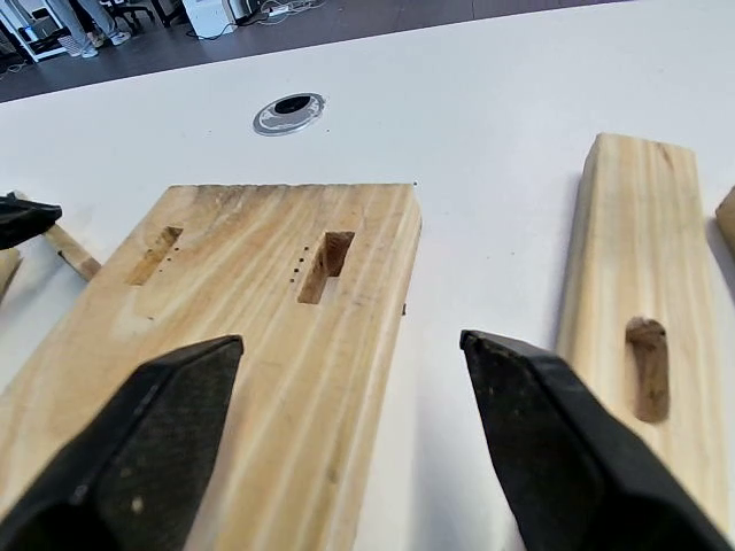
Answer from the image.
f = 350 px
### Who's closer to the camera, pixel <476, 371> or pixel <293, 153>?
Pixel <476, 371>.

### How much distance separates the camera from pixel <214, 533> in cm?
8.9 cm.

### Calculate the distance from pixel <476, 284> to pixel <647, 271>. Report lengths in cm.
5.8 cm.

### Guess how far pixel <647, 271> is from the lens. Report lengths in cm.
12.1 cm.

